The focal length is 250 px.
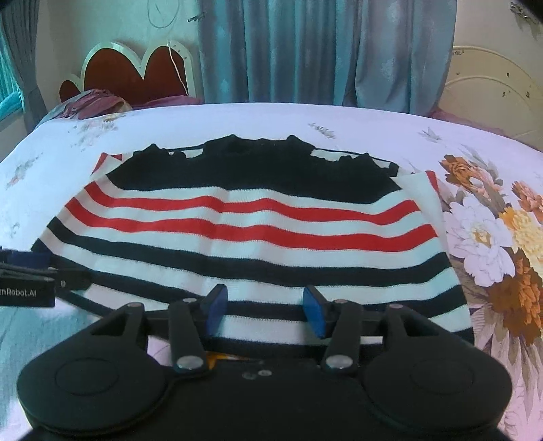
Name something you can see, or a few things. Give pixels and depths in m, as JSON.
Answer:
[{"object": "red scalloped headboard", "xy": [132, 73], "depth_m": 1.371}]

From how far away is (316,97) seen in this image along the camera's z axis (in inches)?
54.22

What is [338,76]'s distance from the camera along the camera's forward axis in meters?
1.226

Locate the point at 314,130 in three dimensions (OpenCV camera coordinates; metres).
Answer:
(0.081, -0.171, 0.405)

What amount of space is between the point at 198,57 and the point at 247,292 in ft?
5.486

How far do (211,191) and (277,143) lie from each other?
0.504 feet

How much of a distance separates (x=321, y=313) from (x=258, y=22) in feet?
5.177

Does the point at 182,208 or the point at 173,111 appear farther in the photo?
the point at 173,111

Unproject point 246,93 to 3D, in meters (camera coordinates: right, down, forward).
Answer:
(-0.137, -0.870, 1.435)

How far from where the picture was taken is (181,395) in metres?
0.044

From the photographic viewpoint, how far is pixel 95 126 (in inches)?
19.94

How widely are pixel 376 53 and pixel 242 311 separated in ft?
4.895

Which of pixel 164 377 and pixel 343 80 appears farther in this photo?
pixel 343 80

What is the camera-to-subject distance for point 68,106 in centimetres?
102.8

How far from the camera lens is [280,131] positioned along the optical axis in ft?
1.333

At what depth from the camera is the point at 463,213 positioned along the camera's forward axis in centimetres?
25.4

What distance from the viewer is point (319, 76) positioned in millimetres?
1284

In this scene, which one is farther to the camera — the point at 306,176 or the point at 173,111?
the point at 173,111
